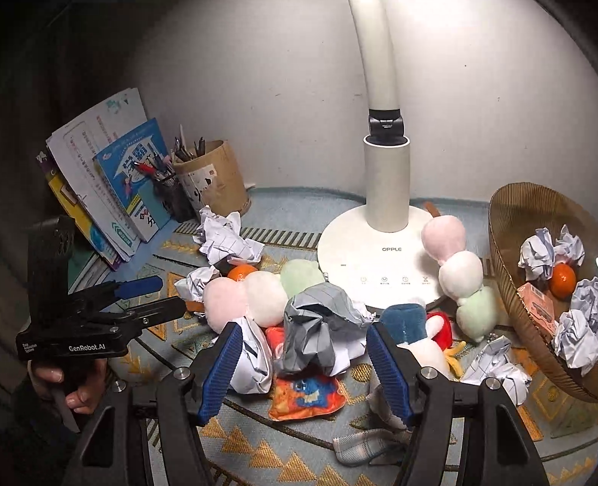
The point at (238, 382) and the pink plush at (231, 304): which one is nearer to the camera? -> The point at (238, 382).
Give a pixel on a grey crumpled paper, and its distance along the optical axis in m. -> (319, 330), 0.13 metres
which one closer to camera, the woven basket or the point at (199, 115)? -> The woven basket.
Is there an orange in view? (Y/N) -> Y.
